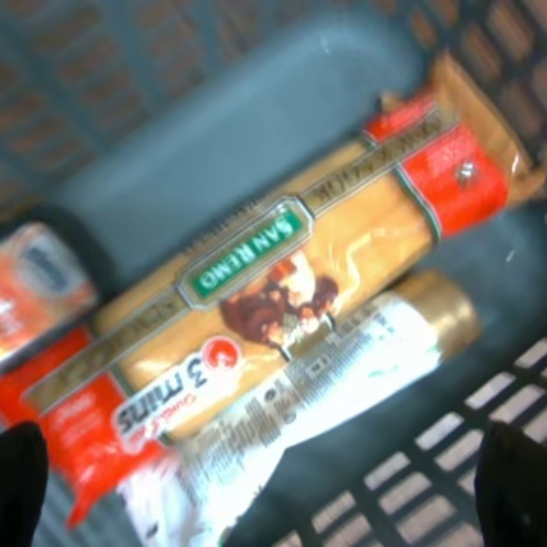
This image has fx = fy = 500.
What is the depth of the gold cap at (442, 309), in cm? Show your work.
True span ≈ 4.5 cm
Edges: (416, 273), (468, 344)
Span in the image = √((468 - 416)² + (344 - 273)²) = 88 px
Distance from the camera = focal length · true span / span in the image = 500 · 4.5 / 88 = 25.6 cm
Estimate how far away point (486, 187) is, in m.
0.252
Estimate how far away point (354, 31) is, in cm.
28.7
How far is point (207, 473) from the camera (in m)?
0.249
